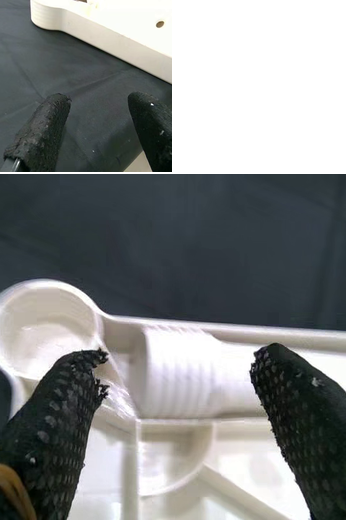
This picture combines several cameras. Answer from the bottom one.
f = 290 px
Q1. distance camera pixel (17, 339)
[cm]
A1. 16.7 cm.

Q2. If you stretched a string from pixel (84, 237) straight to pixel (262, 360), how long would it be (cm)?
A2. 18.6 cm.

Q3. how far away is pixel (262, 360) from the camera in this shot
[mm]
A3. 98 mm.

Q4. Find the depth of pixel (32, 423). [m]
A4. 0.062 m.

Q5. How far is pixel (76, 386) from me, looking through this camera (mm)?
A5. 78 mm.

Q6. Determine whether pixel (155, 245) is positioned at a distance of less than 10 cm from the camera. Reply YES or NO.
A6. NO.

